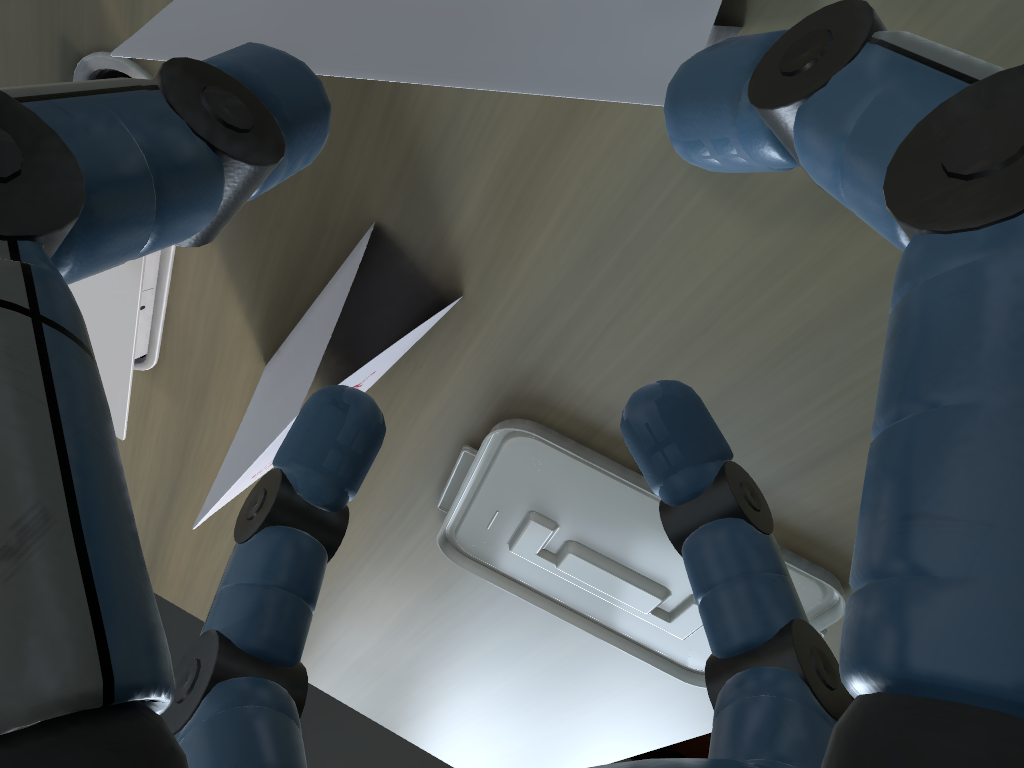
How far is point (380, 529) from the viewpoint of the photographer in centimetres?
64.3

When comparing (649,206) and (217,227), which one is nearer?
(217,227)

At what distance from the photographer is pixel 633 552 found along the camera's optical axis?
0.529m

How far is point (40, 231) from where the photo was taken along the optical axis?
61 millimetres

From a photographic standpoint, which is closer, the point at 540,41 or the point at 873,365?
the point at 540,41

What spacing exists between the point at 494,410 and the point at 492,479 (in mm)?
65

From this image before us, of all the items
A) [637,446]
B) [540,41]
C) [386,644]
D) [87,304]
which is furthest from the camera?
[386,644]

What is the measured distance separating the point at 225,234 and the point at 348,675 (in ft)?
2.037

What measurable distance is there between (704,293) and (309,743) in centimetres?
204.0

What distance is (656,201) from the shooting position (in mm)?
349

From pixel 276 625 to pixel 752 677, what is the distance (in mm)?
80

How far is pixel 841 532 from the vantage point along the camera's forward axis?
0.450 meters

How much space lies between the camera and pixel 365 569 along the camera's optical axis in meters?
0.703

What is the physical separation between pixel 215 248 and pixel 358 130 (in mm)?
153

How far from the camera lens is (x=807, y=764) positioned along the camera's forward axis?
10.6cm

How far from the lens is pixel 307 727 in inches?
80.66

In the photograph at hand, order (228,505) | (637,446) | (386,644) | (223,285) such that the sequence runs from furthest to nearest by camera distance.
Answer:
(386,644), (228,505), (223,285), (637,446)

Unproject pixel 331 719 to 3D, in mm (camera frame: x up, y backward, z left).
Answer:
(-921, -2085, 496)

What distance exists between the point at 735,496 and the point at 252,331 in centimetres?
44.2

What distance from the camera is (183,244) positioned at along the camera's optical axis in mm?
95

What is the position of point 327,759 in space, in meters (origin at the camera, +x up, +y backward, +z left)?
(-1.003, -2.028, 0.493)

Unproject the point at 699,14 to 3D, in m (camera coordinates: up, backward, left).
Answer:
(0.103, -0.212, -0.052)

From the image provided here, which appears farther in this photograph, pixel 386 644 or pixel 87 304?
pixel 386 644
